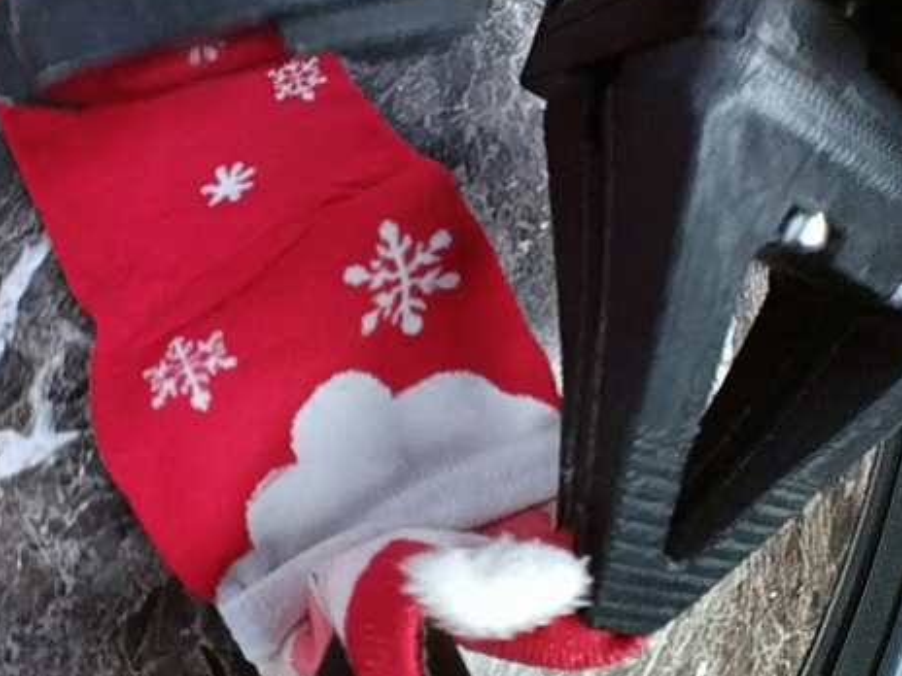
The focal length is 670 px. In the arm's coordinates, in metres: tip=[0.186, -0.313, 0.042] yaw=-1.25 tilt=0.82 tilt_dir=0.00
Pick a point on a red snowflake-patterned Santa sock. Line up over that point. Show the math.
Red snowflake-patterned Santa sock: pixel (325, 393)
Spot straight below the gripper: (332, 609)
Error right in the image: about -0.005 m
Error up in the image: about 0.041 m
Image right, in the arm's axes = (cos(yaw), sin(yaw)) = (cos(-1.25), sin(-1.25)) = (0.315, -0.949)
Image up, in the arm's axes = (-sin(yaw), cos(yaw)) = (0.949, 0.315)
Move = error right * image right + error up * image up = -0.005 * (0.315, -0.949) + 0.041 * (0.949, 0.315) = (0.037, 0.018) m
Goal = tip + move = (0.186, -0.313) + (0.037, 0.018) = (0.223, -0.295) m
Length of the move = sqrt(0.037^2 + 0.018^2) = 0.041 m
Already lined up (within 0.02 m)? 0.041 >= 0.02, so no
